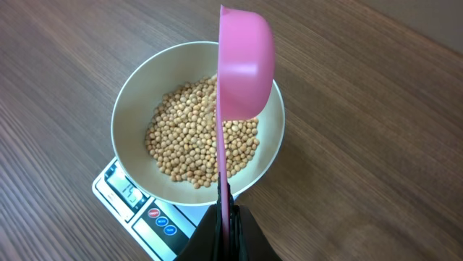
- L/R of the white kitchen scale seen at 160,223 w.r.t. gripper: left
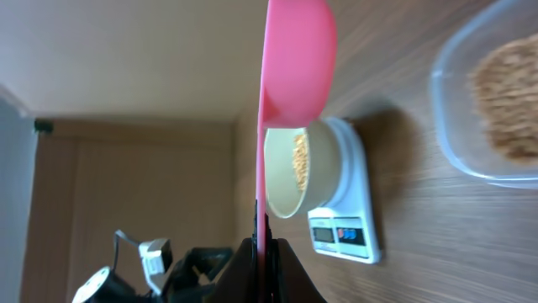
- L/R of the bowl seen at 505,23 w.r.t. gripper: right
